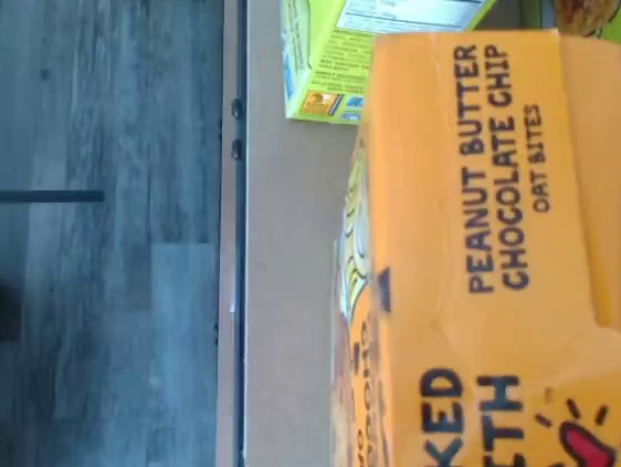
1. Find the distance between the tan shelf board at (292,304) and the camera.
Approx. 26.0 cm
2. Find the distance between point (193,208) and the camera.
Approx. 100.8 cm
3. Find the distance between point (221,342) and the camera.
Approx. 89.2 cm
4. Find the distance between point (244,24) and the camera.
Approx. 30.1 cm
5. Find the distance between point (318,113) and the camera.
Approx. 27.1 cm
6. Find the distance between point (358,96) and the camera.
Approx. 25.7 cm
